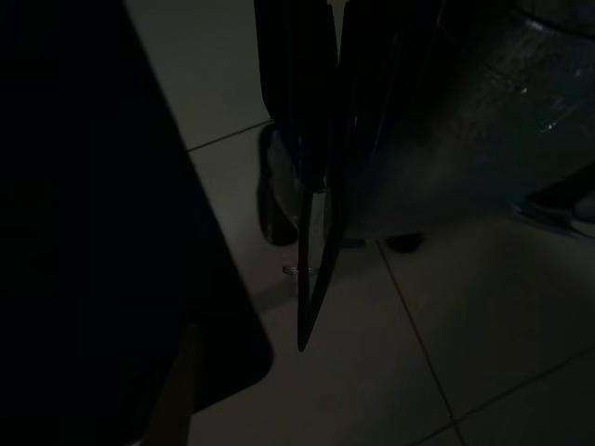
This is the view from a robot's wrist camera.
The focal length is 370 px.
What's the camera depth reading for pixel (355, 128), in centimetres?
7.3 centimeters or so.
Please tell me the depth of pixel (237, 137) as seen from the camera. In centimetres, please.
Somewhere near 55.7 centimeters.
Please report the distance between the lens and pixel (402, 253). In centimetres, please.
Depth: 58.7 centimeters.
What distance is pixel (438, 405) from the camera at, in centimetres?
56.9 centimeters, roughly.
Range to pixel (191, 148), in centimetres?
Looks like 56.8 centimeters.
How far into the scene is pixel (462, 426), counting from the camera, in centimetres?
56.7 centimeters, roughly.
Where along the depth axis is pixel (238, 129), counting from the camera, in centimetres?
Around 57.7 centimeters.
